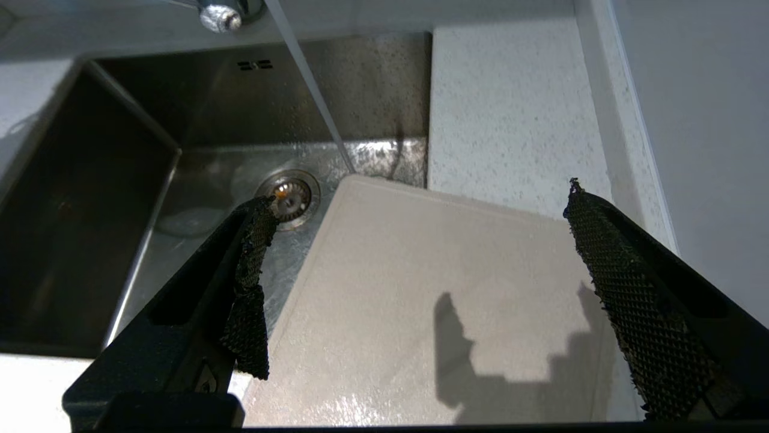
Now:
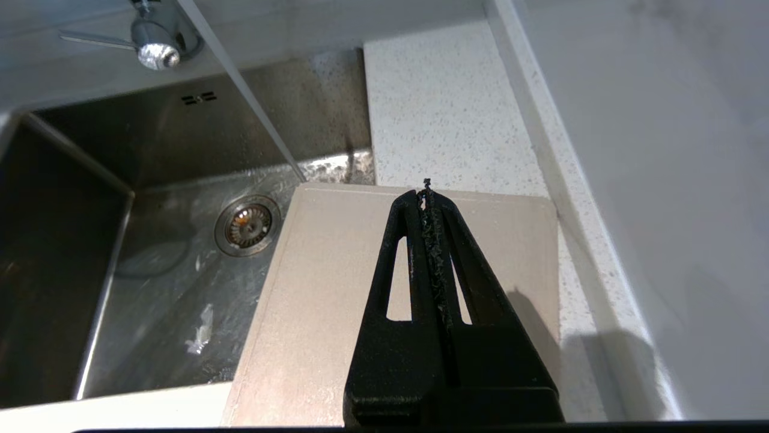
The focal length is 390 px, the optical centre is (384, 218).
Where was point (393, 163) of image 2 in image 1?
[449, 167]
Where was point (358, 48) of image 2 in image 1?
[427, 32]
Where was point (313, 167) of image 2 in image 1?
[360, 150]
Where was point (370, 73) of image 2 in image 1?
[436, 62]
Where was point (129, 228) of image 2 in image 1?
[173, 184]
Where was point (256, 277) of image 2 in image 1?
[289, 253]
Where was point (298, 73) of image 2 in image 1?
[359, 51]
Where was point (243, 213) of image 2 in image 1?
[283, 186]
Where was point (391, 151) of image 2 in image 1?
[448, 153]
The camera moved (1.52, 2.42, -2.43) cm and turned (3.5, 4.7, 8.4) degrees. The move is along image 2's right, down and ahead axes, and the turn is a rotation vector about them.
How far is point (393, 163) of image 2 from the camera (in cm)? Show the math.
In image 1: (449, 167)
Lens distortion: small
With the camera's turn undone = (449, 167) rotated by (-3.5, -4.7, -8.4) degrees = (410, 185)
Shift in y = 185 - 163 = 22 px
Pixels from centre = 185 - 218 = -33 px
Depth = (focal length * move down - pixels from centre * move ahead) / shift = (390 * 2.42 - (-33) * (-2.43)) / 22 = (943.8 - 80.19) / 22 = 863.61 / 22 = 39.3 cm
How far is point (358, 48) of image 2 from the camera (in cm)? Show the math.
In image 1: (427, 32)
Lens distortion: small
With the camera's turn undone = (427, 32) rotated by (-3.5, -4.7, -8.4) degrees = (369, 59)
Shift in x = 369 - 358 = 11 px
Pixels from centre = 369 - 384 = -15 px
Depth = (focal length * move right - pixels from centre * move ahead) / shift = (390 * 1.52 - (-15) * (-2.43)) / 11 = (592.8 - 36.45) / 11 = 556.35 / 11 = 50.6 cm
